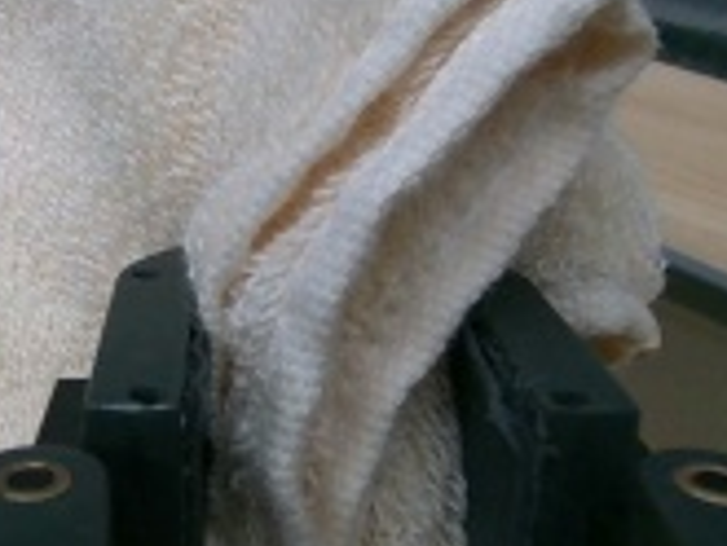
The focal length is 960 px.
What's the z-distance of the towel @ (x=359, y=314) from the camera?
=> 0.080m
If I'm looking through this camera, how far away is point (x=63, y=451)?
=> 0.069m
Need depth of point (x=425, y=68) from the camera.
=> 0.079m
